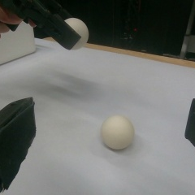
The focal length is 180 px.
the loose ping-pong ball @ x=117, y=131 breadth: 4 centimeters
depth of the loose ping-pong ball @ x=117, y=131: 19 centimeters
